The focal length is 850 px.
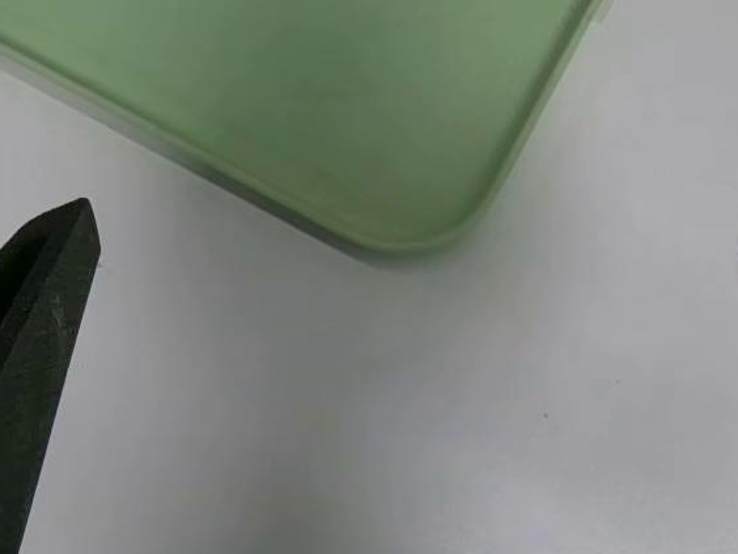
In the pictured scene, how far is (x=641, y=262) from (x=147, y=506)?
7.08 inches

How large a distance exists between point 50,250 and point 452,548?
0.198 m

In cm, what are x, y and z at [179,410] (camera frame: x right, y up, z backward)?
(-6.2, -4.4, -27.7)

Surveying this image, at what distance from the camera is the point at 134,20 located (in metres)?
0.295

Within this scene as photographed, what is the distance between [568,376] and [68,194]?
0.586ft

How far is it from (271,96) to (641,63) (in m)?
0.128

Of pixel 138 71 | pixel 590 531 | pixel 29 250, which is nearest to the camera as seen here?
pixel 29 250

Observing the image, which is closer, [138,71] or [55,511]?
[55,511]

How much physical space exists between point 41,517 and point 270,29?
0.181 m

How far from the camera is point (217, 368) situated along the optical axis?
279 mm

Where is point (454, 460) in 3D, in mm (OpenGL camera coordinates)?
(27, -58, -273)

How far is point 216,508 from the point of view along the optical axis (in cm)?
27.2

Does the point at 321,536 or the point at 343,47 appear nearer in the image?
the point at 321,536

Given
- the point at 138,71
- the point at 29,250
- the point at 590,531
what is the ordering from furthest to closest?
the point at 138,71
the point at 590,531
the point at 29,250

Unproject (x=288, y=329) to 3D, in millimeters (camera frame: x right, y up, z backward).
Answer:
(-27, -17, -280)

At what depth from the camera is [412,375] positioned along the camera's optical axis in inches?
10.93

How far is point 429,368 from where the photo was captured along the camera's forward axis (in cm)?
27.8

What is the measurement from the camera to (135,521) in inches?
10.69

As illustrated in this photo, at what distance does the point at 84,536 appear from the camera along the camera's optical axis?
0.271 meters

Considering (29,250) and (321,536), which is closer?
(29,250)

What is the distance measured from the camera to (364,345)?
279 mm

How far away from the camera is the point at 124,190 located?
288 mm

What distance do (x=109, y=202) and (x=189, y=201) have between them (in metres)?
0.028
